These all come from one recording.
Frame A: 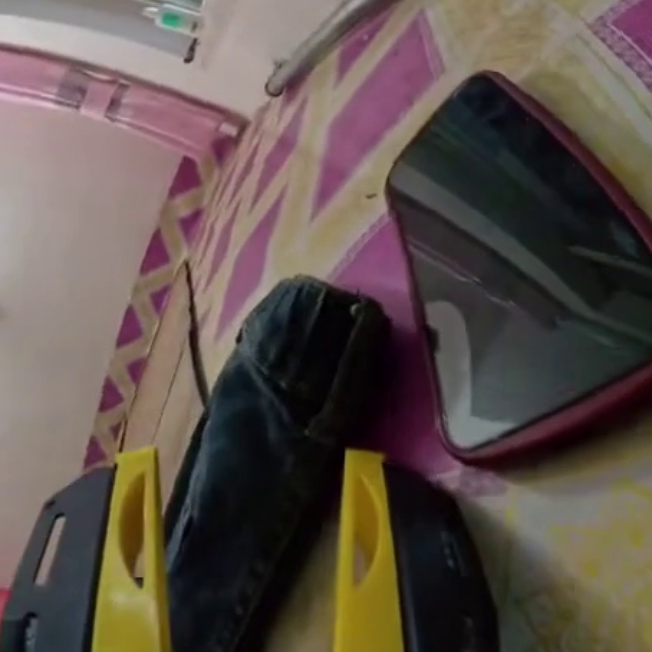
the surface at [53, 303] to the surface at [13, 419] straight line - 95 cm
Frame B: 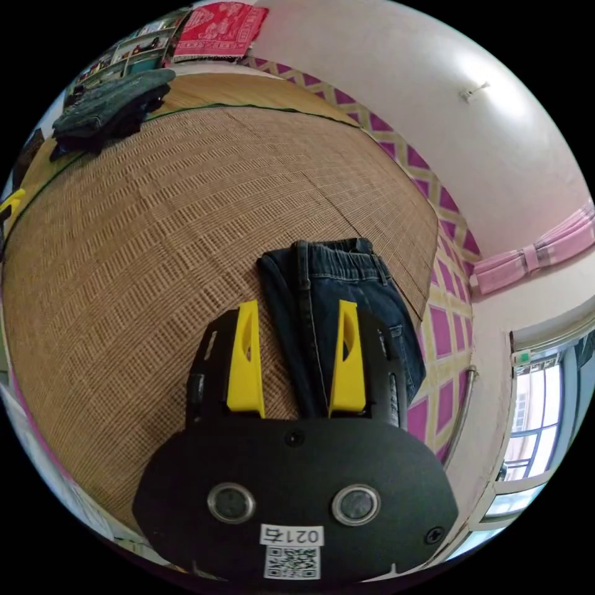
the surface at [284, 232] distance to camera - 21 cm
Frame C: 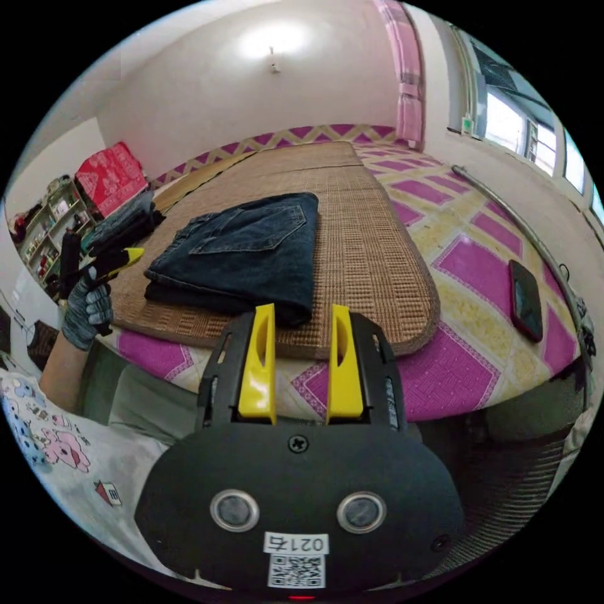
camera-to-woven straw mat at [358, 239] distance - 36 cm
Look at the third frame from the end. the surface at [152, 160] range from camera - 229 cm
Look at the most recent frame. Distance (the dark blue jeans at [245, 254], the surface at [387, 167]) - 98 cm
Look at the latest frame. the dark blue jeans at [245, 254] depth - 31 cm
